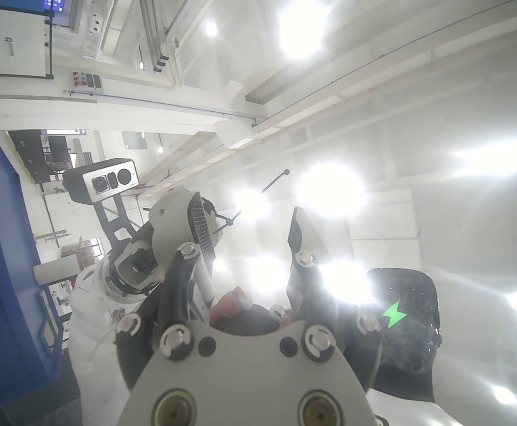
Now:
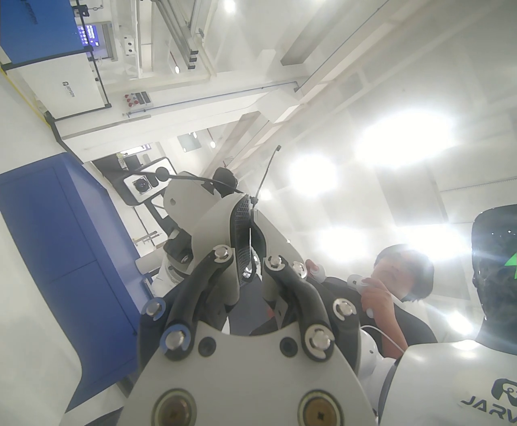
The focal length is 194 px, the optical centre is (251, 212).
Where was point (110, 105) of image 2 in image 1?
[51, 77]
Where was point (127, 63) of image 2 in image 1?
[88, 40]
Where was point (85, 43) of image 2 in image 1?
[48, 6]
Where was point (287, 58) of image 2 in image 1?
[251, 96]
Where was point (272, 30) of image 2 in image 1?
[244, 67]
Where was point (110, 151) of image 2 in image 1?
[34, 125]
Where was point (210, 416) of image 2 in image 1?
on the gripper
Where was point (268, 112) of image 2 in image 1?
[224, 137]
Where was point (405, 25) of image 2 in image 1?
[349, 101]
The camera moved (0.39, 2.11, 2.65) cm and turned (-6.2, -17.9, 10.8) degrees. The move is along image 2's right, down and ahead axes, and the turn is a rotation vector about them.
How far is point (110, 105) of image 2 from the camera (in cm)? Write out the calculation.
In image 1: (51, 77)
Lens distortion: too large to triangulate
Depth by eye ≈ 345.0 cm
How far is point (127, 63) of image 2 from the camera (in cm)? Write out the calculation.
In image 1: (88, 40)
Lens distortion: too large to triangulate
Depth by eye ≈ 463.3 cm
